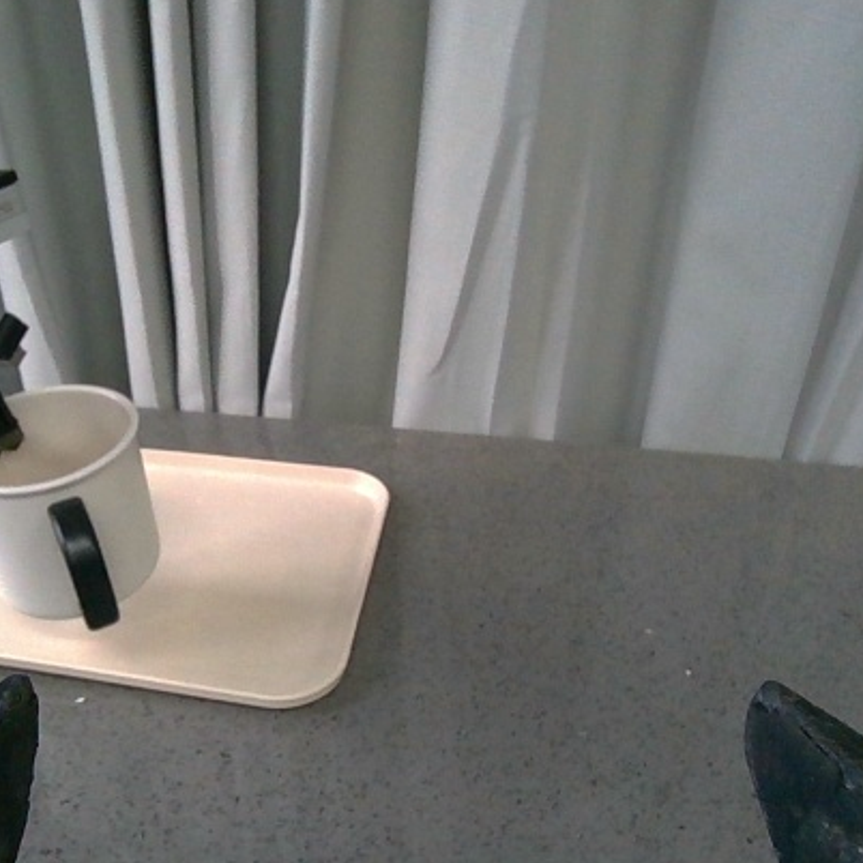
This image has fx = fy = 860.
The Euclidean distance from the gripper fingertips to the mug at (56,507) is 325 millimeters.
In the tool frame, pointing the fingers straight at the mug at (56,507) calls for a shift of 132 millimeters left and 127 millimeters down.
